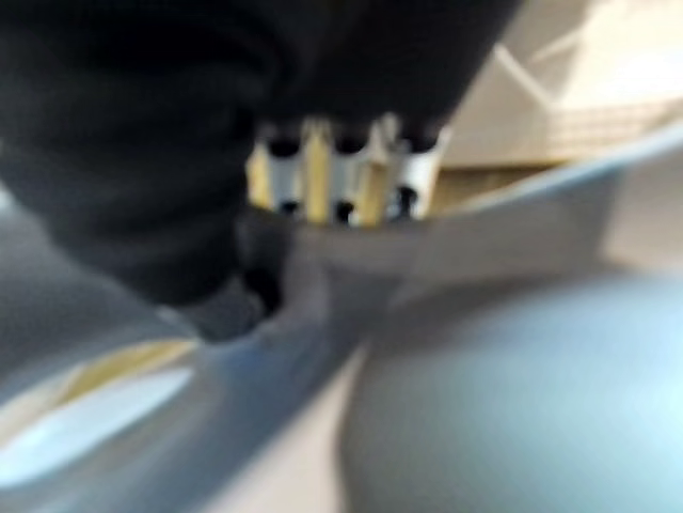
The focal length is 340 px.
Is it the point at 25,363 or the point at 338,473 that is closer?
the point at 338,473

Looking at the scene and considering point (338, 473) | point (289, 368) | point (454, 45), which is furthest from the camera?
point (289, 368)

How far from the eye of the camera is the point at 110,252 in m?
0.072

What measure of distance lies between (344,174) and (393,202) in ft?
0.070

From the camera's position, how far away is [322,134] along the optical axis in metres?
0.110

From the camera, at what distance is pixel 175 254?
78 mm

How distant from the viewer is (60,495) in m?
0.126

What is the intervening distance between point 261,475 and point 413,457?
0.048m

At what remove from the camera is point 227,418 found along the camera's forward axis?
0.122 metres

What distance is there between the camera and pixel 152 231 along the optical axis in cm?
7.0

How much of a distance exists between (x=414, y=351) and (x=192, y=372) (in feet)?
0.287

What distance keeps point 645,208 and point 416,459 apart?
0.306ft

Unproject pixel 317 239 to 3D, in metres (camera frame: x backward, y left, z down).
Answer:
(-0.117, 0.003, -0.011)

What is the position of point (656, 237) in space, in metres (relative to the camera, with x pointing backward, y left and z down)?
(-0.092, -0.091, -0.010)

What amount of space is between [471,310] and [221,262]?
0.256ft

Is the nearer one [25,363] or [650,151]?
[650,151]

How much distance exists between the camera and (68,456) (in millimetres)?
133

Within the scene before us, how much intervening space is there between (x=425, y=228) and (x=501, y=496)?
75 mm

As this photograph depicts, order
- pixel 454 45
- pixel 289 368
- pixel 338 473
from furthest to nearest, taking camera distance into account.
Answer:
pixel 289 368
pixel 338 473
pixel 454 45

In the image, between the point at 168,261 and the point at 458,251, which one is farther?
the point at 458,251

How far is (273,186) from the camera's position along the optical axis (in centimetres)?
12.5

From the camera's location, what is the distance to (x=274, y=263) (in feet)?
0.400

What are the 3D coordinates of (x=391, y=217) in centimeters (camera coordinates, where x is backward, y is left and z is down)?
(-12.0, -2.3, -2.0)
